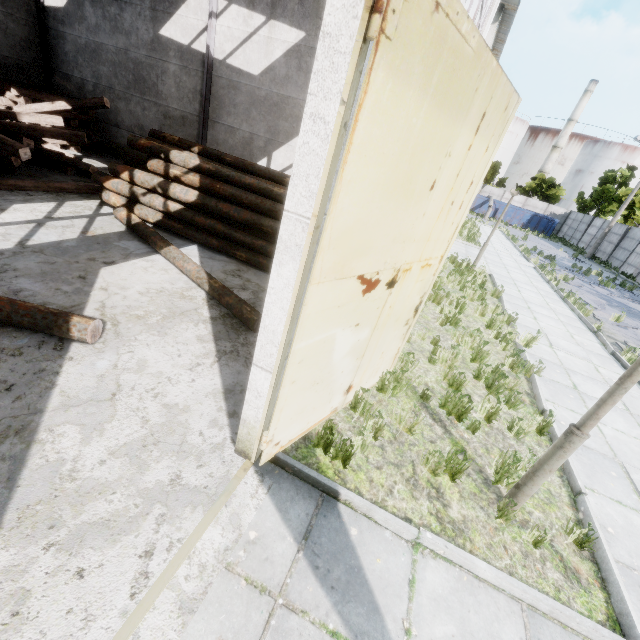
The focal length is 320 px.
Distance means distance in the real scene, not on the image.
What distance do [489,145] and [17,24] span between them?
18184mm

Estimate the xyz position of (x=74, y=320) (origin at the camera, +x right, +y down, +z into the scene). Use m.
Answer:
(-3.00, 0.01, 3.91)

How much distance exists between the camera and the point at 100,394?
3484 millimetres

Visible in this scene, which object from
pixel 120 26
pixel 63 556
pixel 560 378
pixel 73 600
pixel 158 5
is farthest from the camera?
pixel 120 26

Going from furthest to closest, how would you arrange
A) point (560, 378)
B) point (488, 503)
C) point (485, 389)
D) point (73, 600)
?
point (560, 378) > point (485, 389) > point (488, 503) > point (73, 600)

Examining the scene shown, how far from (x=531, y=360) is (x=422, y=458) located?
5047mm

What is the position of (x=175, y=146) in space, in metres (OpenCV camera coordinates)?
(-3.71, -4.46, 8.23)

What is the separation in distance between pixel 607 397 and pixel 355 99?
3295 millimetres

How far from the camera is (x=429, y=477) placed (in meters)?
3.82

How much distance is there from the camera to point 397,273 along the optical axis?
131 inches

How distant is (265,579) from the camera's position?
2.55 m

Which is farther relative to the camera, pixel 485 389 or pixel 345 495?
pixel 485 389

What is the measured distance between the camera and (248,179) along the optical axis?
7.40 m

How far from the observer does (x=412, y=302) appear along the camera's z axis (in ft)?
13.7

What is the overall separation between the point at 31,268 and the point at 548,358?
10713 mm

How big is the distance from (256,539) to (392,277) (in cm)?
272

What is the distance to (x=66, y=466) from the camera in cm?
278

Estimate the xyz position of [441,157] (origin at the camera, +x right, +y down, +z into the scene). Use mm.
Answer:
(1040, -1392, 2740)

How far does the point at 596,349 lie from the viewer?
30.5 ft

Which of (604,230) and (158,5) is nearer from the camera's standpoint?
(158,5)

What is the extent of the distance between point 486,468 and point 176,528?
3.71m

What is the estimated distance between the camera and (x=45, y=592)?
6.87 feet

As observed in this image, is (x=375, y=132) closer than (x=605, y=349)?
Yes
